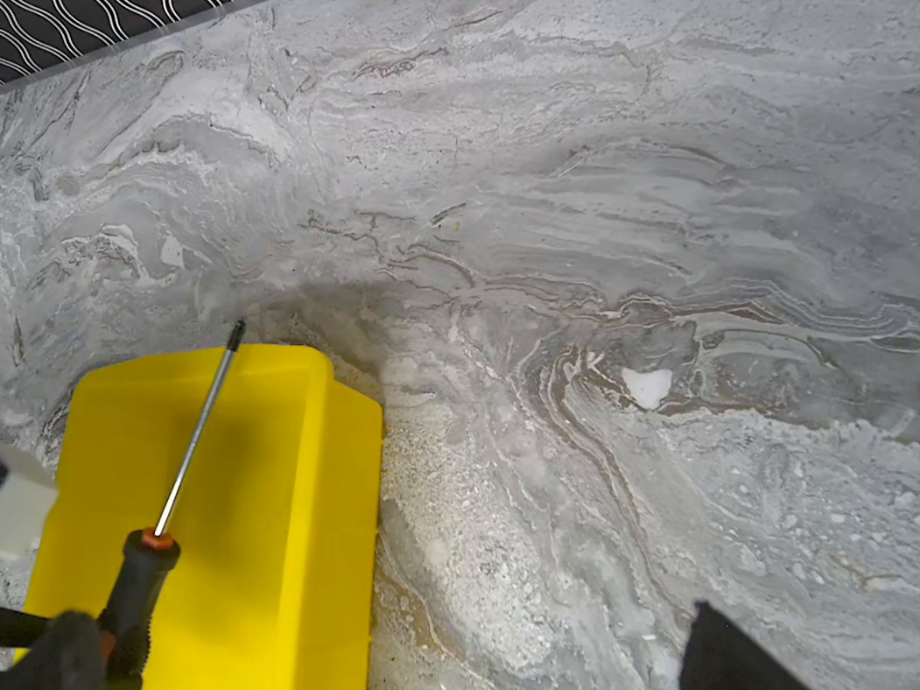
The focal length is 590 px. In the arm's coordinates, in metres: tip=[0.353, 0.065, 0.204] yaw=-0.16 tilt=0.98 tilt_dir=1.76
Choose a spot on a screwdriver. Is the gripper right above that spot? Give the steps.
Screwdriver: pixel (151, 547)
Where the gripper would land: (596, 612)
Error right in the picture: about -0.177 m
Error up in the picture: about 0.027 m
Picture right, in the arm's axes = (cos(yaw), sin(yaw)) = (cos(-0.16), sin(-0.16)) = (0.987, -0.159)
Picture up, in the arm's axes = (-sin(yaw), cos(yaw)) = (0.159, 0.987)
Move = error right * picture right + error up * picture up = -0.177 * (0.987, -0.159) + 0.027 * (0.159, 0.987) = (-0.170, 0.055) m
New position = tip + move = (0.353, 0.065) + (-0.170, 0.055) = (0.183, 0.120) m
Length of the move = sqrt((-0.170)^2 + 0.055^2) = 0.179 m
Lined up (within 0.02 m)? 0.179 >= 0.02, so no
